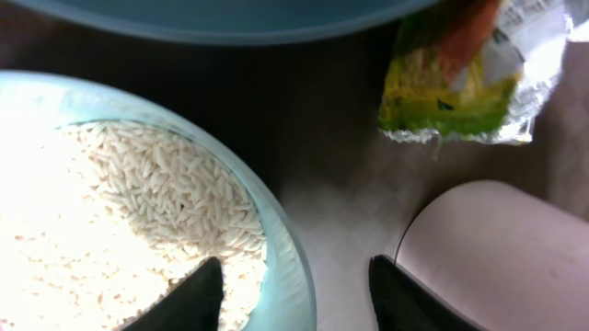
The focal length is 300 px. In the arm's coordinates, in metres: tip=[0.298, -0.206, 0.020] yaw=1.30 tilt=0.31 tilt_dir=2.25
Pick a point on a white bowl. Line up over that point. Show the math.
White bowl: at (280, 244)
Going straight down, the gripper lands at: (287, 252)
Gap right in the image ≈ -0.002 m
Gap up in the image ≈ 0.004 m
Image right, in the arm's axes = (cos(yaw), sin(yaw)) = (cos(1.30), sin(1.30)) = (0.267, 0.964)
Image up, in the arm's axes = (-sin(yaw), cos(yaw)) = (-0.964, 0.267)
Move = gap right * image right + gap up * image up = -0.002 * (0.267, 0.964) + 0.004 * (-0.964, 0.267) = (-0.004, -0.001) m
New position = tip + move = (0.298, -0.206) + (-0.004, -0.001) = (0.294, -0.207) m
Distance to move = sqrt((-0.004)^2 + (-0.001)^2) = 0.004 m
Lined up before moving (within 0.02 m)? 0.004 < 0.02, so yes
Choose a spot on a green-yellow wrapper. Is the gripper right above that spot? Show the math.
Green-yellow wrapper: at (460, 83)
Going straight down, the gripper lands at: (287, 252)
Gap right in the image ≈ 0.034 m
Gap up in the image ≈ 0.058 m
Image right, in the arm's axes = (cos(yaw), sin(yaw)) = (cos(1.30), sin(1.30)) = (0.267, 0.964)
Image up, in the arm's axes = (-sin(yaw), cos(yaw)) = (-0.964, 0.267)
Move = gap right * image right + gap up * image up = 0.034 * (0.267, 0.964) + 0.058 * (-0.964, 0.267) = (-0.047, 0.048) m
New position = tip + move = (0.298, -0.206) + (-0.047, 0.048) = (0.251, -0.158) m
Distance to move = sqrt((-0.047)^2 + 0.048^2) = 0.067 m
Lined up (within 0.02 m)? 0.067 >= 0.02, so no
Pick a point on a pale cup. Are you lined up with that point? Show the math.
Pale cup: at (498, 248)
Going straight down, the gripper lands at: (287, 252)
Gap right in the image ≈ 0.064 m
Gap up in the image ≈ 0.008 m
Image right, in the arm's axes = (cos(yaw), sin(yaw)) = (cos(1.30), sin(1.30)) = (0.267, 0.964)
Image up, in the arm's axes = (-sin(yaw), cos(yaw)) = (-0.964, 0.267)
Move = gap right * image right + gap up * image up = 0.064 * (0.267, 0.964) + 0.008 * (-0.964, 0.267) = (0.009, 0.064) m
New position = tip + move = (0.298, -0.206) + (0.009, 0.064) = (0.307, -0.142) m
Distance to move = sqrt(0.009^2 + 0.064^2) = 0.065 m
Lined up (within 0.02 m)? 0.065 >= 0.02, so no
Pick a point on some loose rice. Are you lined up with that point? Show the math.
Loose rice: at (109, 211)
Going straight down, the gripper lands at: (287, 252)
Gap right in the image ≈ -0.058 m
Gap up in the image ≈ 0.018 m
Image right, in the arm's axes = (cos(yaw), sin(yaw)) = (cos(1.30), sin(1.30)) = (0.267, 0.964)
Image up, in the arm's axes = (-sin(yaw), cos(yaw)) = (-0.964, 0.267)
Move = gap right * image right + gap up * image up = -0.058 * (0.267, 0.964) + 0.018 * (-0.964, 0.267) = (-0.033, -0.051) m
New position = tip + move = (0.298, -0.206) + (-0.033, -0.051) = (0.265, -0.257) m
Distance to move = sqrt((-0.033)^2 + (-0.051)^2) = 0.061 m
Lined up (within 0.02 m)? 0.061 >= 0.02, so no
